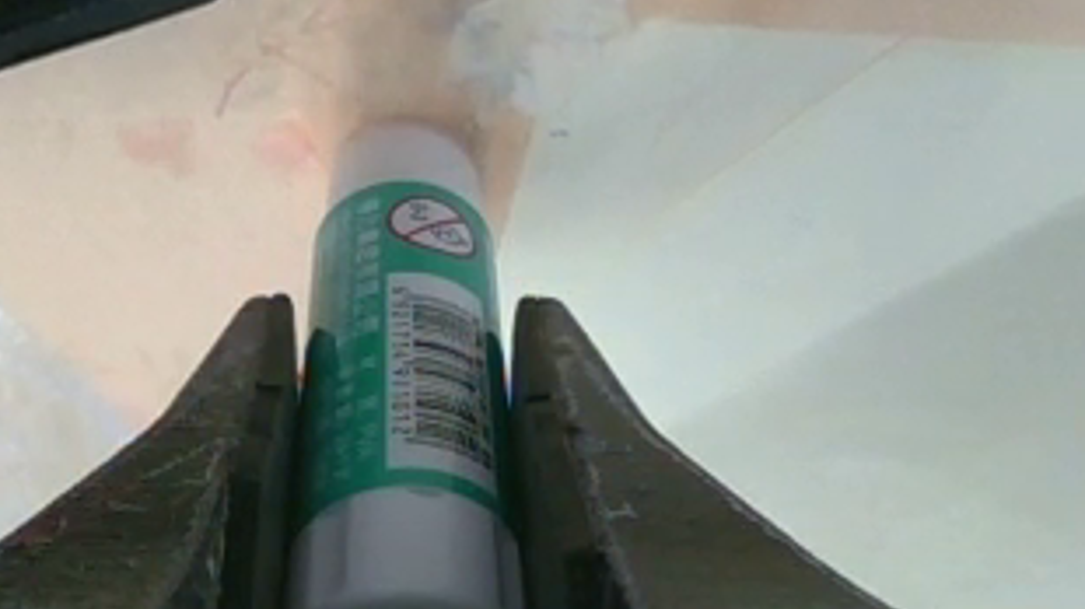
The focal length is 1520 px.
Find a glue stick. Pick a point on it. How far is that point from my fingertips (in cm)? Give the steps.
Where the fingertips would meet: pixel (418, 328), depth ≈ 14.9 cm
Glue stick: pixel (400, 596), depth ≈ 8.6 cm
Ahead = object depth − fingertip depth = 8.6 − 14.9 = -6.3 cm
Right of the fingertips ≈ 0.1 cm
Down from the fingertips ≈ 0.7 cm
Distance = √(ahead² + right² + down²) = √((-6.3)² + 0.1² + 0.7²) = 6.3 cm
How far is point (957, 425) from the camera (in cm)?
19.2
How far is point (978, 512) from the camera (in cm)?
19.9
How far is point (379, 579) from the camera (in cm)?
9.3
